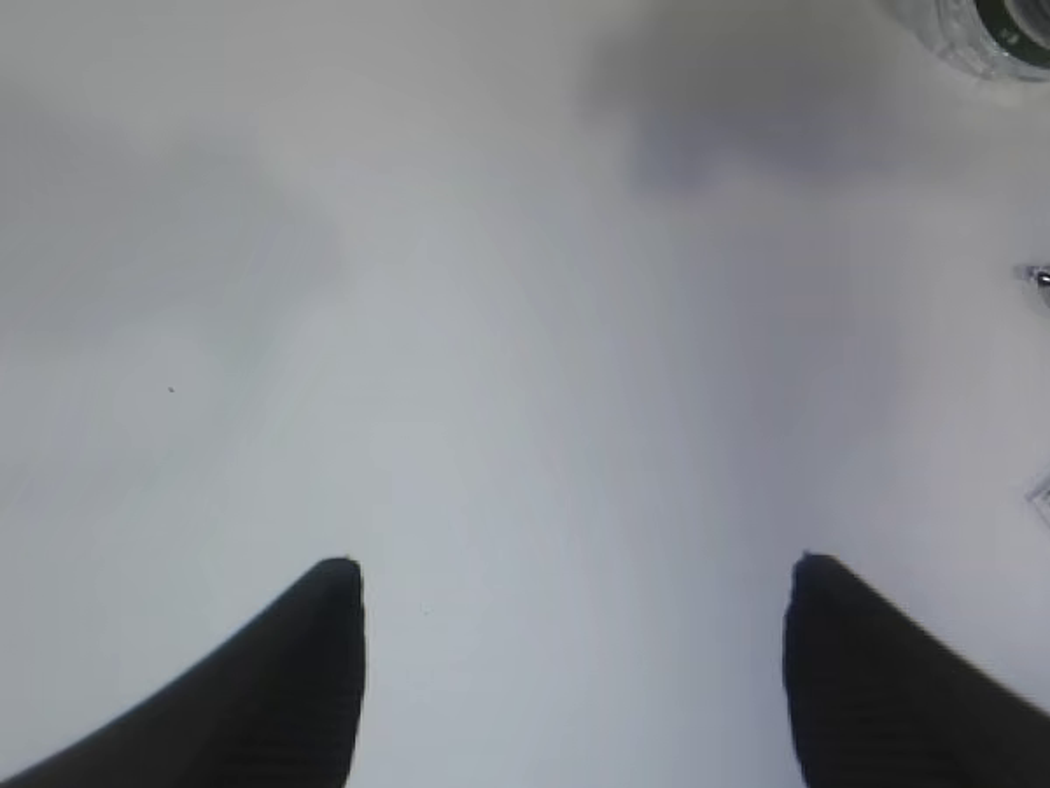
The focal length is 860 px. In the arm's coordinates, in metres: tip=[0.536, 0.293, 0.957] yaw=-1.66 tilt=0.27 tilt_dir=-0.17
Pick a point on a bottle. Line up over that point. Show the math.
Bottle: pixel (1001, 39)
Where the gripper would land: (556, 428)
Gap right in the picture ≈ 0.133 m
Gap up in the picture ≈ 0.125 m
Picture right, in the arm's axes = (cos(yaw), sin(yaw)) = (cos(-1.66), sin(-1.66)) = (-0.089, -0.996)
Picture up, in the arm's axes = (-sin(yaw), cos(yaw)) = (0.996, -0.089)
Move = gap right × picture right + gap up × picture up = 0.133 × (-0.089, -0.996) + 0.125 × (0.996, -0.089) = (0.113, -0.144) m
New position = tip + move = (0.536, 0.293) + (0.113, -0.144) = (0.649, 0.149) m
Distance to move = √(0.113² + (-0.144)²) = 0.183 m
Lined up before moving (within 0.02 m)? 0.183 ≥ 0.02, so no
